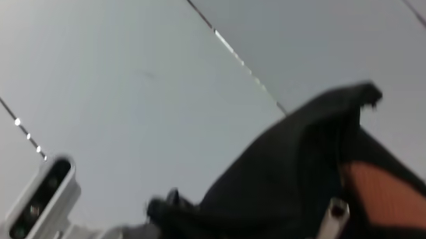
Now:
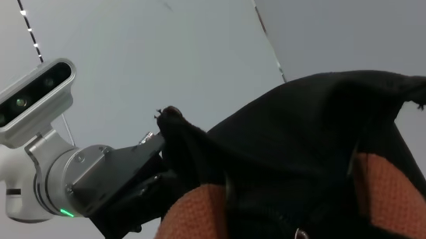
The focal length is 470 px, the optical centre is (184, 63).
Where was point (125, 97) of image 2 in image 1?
[135, 164]
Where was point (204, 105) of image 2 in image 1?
[211, 146]
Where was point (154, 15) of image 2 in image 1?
[137, 79]
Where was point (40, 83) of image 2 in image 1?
[45, 187]
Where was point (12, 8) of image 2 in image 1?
[5, 118]
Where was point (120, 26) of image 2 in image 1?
[109, 100]
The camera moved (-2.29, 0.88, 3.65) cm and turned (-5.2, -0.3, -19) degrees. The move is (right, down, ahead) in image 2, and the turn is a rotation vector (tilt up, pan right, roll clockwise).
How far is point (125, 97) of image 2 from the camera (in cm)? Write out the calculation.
Match in image 1: (135, 164)
Lens distortion: small
With the camera's turn undone = (135, 164) rotated by (5.2, 0.3, 19) degrees = (115, 100)
Shift in x = 115 - 125 = -10 px
Pixels from centre = 115 - 184 = -69 px
Depth = (focal length × move right - pixels from centre × move ahead) / shift = (470 × (-2.29) - (-69) × 3.65) / (-10) = (-1076.3 - (-251.85)) / (-10) = -824.45 / (-10) = 82.4 cm
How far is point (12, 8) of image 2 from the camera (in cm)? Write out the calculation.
Match in image 1: (5, 118)
Lens distortion: small
With the camera's turn undone = (5, 118) rotated by (5.2, 0.3, 19) degrees = (7, 15)
Shift in y = 15 - 8 = 7 px, too small to triangulate
Estimated depth ≈ 79.8 cm
